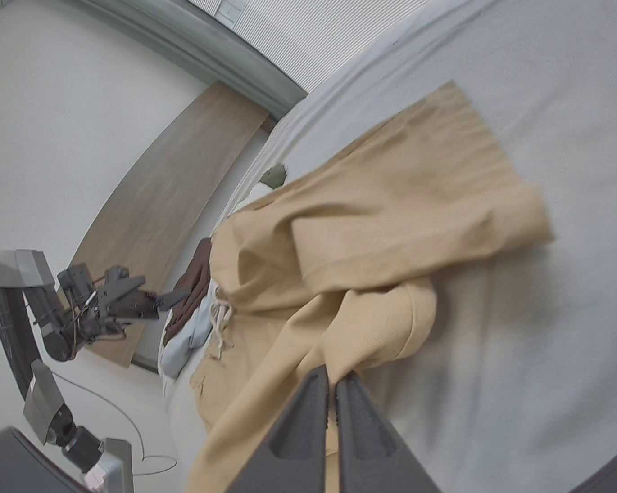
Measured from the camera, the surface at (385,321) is 8.2 cm away.
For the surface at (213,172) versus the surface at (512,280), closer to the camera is the surface at (512,280).
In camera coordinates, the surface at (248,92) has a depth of 120.6 cm.
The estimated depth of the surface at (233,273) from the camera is 28.6 cm.
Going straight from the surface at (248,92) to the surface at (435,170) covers 142.1 cm.
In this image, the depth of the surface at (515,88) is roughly 12.4 cm.
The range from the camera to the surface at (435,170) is 15.3 cm.
